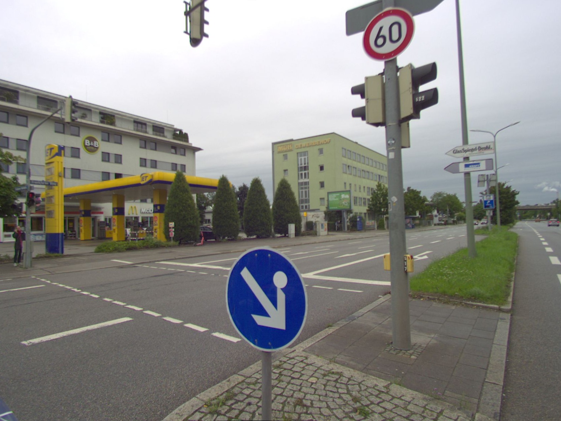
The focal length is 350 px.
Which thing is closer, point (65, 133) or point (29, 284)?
point (29, 284)

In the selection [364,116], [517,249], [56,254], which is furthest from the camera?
[56,254]

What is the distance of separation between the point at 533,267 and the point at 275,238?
26485mm

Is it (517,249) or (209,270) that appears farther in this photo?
(517,249)

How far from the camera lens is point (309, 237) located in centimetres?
3848

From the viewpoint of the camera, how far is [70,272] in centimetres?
1340

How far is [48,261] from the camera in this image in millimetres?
16529

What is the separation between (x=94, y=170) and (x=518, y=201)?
7228 cm

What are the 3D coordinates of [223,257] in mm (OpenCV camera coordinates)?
(-3108, 2472, 18692)

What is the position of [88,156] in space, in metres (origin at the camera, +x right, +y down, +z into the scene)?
(-25.85, -7.09, 45.25)

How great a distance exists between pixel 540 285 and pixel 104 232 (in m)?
41.4

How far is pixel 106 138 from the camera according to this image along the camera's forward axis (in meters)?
48.0

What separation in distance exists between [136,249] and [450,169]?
708 inches

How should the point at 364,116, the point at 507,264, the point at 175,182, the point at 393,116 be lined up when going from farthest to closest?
the point at 175,182
the point at 507,264
the point at 364,116
the point at 393,116

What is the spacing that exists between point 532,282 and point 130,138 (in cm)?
5211

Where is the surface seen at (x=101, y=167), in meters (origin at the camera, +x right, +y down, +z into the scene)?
(-24.82, -5.78, 46.71)

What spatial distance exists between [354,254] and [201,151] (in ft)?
164

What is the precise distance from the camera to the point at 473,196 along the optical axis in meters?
10.5

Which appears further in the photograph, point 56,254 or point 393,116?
point 56,254

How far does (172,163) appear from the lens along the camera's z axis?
57344 mm

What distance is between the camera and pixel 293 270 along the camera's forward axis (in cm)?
1159

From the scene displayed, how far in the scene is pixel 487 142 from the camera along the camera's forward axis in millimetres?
10336

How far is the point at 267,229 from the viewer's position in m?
33.2
